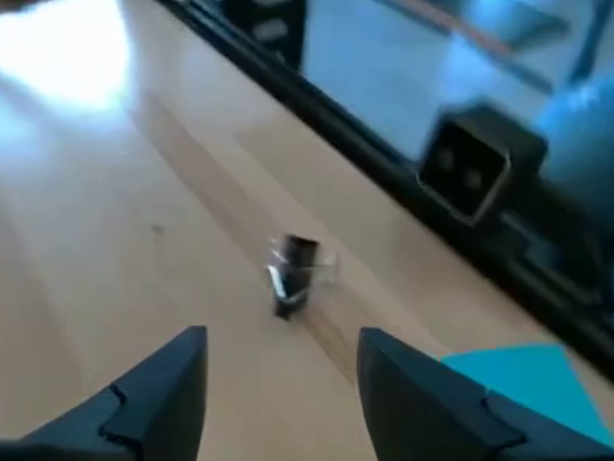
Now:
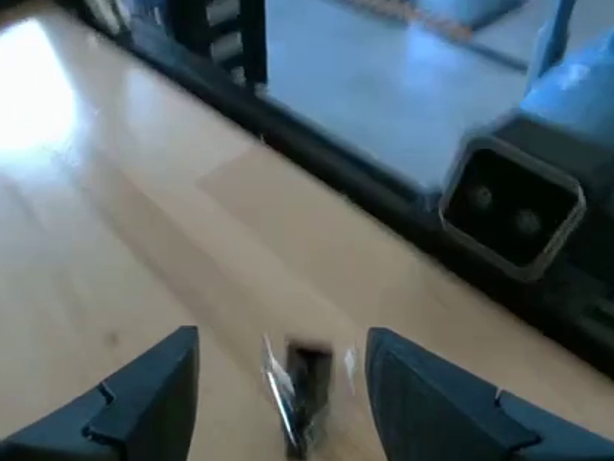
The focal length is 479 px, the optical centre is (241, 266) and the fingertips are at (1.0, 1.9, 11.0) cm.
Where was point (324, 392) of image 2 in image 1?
[308, 276]
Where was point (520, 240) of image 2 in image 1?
[467, 193]
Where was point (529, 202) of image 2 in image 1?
[475, 163]
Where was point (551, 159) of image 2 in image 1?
[495, 134]
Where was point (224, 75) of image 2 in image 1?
[264, 53]
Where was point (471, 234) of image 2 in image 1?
[435, 188]
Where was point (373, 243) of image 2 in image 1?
[366, 195]
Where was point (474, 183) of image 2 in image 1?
[442, 147]
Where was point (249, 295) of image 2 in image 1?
[263, 212]
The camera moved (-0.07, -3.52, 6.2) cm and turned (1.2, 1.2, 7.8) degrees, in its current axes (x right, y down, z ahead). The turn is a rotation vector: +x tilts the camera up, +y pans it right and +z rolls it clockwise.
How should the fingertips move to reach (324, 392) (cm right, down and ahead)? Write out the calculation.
Match in image 1: (308, 276)
Lens distortion: small
Corrected for the turn = (308, 276) rotated by (-1.2, -1.2, -7.8) degrees = (299, 277)
Parallax in y = 277 - 392 = -115 px
Pixels from centre = 277 - 266 = 11 px
Depth = (focal length * move down - pixels from centre * move ahead) / parallax = (479 * (-3.52) - 11 * 6.2) / (-115) = (-1686.08 - 68.2) / (-115) = -1754.28 / (-115) = 15.3 cm
Right of the camera = (x - centre x) * depth / focal length = (324 - 241) * 15.3 / 479 = 2.7 cm
Down from the camera = (y - centre y) * depth / focal length = (392 - 266) * 15.3 / 479 = 4.0 cm
Offset = (right, down, depth) - fingertips = (2.7, 4.0, 15.3) - (1.0, 1.9, 11.0) = (1.7, 2.1, 4.3) cm
If I closed now, would that point be between the fingertips? no
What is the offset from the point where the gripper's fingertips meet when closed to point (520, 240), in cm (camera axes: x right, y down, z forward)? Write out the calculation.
Match in image 1: (467, 193)
Lens distortion: small
Corrected for the turn = (467, 193) rotated by (-1.2, -1.2, -7.8) degrees = (443, 175)
Parallax in x = 443 - 520 = -77 px
Pixels from centre = 443 - 241 = 202 px
Depth = (focal length * move right - pixels from centre * move ahead) / parallax = (479 * (-0.07) - 202 * 6.2) / (-77) = (-33.53 - 1252.4) / (-77) = -1285.93 / (-77) = 16.7 cm
Right of the camera = (x - centre x) * depth / focal length = (520 - 241) * 16.7 / 479 = 9.7 cm
Down from the camera = (y - centre y) * depth / focal length = (240 - 266) * 16.7 / 479 = -0.9 cm
Offset = (right, down, depth) - fingertips = (9.7, -0.9, 16.7) - (1.0, 1.9, 11.0) = (8.7, -2.8, 5.7) cm
If I closed now, would that point be between the fingertips? no
